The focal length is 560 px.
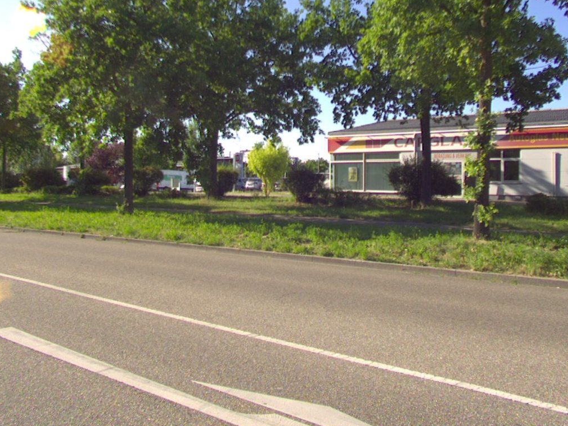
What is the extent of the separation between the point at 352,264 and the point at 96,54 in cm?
1053

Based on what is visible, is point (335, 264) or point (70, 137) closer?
point (335, 264)

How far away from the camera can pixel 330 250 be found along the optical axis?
1196 cm

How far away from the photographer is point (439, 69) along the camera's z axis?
42.0 feet

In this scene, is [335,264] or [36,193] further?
[36,193]

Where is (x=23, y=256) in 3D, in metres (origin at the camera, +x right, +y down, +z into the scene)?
(-5.69, 0.91, 12.13)

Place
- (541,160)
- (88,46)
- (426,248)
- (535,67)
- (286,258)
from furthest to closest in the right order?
(541,160), (535,67), (88,46), (286,258), (426,248)

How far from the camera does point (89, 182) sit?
3805 cm

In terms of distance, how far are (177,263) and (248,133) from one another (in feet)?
66.9

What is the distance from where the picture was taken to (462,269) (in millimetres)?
10202

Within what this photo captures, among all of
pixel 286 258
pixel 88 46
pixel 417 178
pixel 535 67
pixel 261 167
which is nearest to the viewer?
pixel 286 258

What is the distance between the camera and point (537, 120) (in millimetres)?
30106

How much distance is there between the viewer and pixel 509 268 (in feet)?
32.5

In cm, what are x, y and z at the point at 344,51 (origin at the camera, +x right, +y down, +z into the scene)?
(231, -599, 2109)

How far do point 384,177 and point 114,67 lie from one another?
11.4 metres

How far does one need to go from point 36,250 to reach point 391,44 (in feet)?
31.3

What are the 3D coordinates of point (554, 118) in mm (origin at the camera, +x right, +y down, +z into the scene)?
(14561, -4976, 30302)

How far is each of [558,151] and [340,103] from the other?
500 inches

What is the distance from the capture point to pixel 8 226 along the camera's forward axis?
64.1 feet

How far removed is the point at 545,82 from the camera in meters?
19.3

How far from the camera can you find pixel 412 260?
1107cm

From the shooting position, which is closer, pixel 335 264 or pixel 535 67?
pixel 335 264

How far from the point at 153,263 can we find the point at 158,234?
13.6 ft
